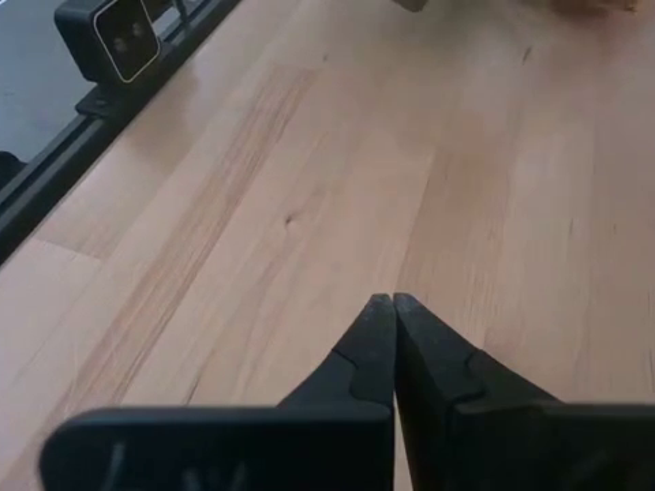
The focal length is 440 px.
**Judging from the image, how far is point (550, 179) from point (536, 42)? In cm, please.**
about 14.0 cm

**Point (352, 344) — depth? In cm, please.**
about 7.6 cm

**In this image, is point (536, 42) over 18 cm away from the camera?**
yes

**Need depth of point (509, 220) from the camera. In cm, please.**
about 23.5 cm

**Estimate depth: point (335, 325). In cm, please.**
about 20.4 cm

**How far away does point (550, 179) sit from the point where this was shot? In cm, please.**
about 25.0 cm

